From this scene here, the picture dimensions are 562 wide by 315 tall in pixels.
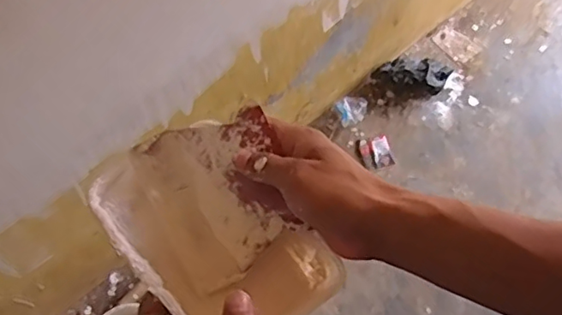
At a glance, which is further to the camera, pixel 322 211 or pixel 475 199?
pixel 475 199

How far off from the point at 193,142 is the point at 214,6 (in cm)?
50.5

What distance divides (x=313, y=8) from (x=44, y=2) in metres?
0.547

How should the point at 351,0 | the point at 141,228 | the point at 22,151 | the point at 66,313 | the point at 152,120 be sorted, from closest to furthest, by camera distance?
the point at 141,228
the point at 22,151
the point at 152,120
the point at 351,0
the point at 66,313

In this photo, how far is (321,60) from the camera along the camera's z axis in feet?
4.221

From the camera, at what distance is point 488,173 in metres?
1.525

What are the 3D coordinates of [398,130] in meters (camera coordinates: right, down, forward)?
(0.318, -0.073, 1.531)

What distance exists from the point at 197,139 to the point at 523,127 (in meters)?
1.368

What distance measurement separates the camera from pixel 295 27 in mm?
1096

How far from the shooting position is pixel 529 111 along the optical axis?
159.6 centimetres

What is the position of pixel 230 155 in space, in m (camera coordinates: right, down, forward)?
(-0.039, -0.002, 0.429)

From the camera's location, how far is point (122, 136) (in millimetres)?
955

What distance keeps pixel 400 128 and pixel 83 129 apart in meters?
0.905

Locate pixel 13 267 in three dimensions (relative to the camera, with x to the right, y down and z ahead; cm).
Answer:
(-48.3, 19.9, 102.5)

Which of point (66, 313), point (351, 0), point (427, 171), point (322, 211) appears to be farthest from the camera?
point (427, 171)

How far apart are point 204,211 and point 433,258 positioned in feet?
0.560

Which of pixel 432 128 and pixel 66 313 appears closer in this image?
pixel 66 313

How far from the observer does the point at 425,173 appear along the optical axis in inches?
59.16

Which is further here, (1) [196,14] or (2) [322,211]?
(1) [196,14]

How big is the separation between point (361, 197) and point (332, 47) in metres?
0.940

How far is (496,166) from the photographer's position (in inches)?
60.34

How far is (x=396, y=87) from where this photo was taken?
159.9 cm

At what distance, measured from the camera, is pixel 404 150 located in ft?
4.949
